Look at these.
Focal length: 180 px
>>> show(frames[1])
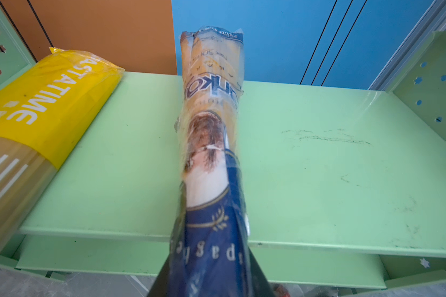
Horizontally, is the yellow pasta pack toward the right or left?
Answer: left
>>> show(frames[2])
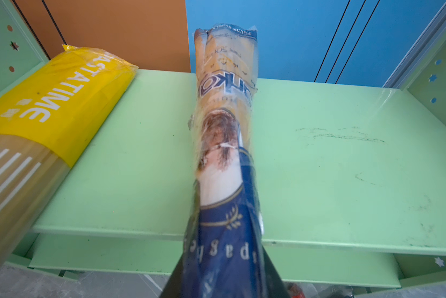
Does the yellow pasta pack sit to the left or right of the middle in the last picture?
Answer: left
